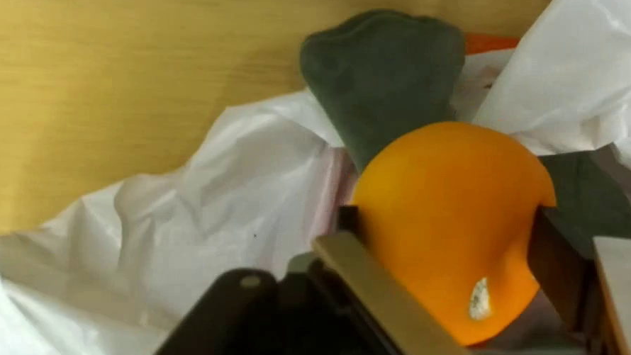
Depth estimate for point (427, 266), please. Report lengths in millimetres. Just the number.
144
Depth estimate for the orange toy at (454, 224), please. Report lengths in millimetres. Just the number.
144
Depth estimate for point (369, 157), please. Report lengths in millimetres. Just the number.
229
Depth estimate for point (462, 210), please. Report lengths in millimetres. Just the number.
145
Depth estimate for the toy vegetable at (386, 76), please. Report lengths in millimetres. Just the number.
224
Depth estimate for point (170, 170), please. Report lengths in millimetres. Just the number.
291
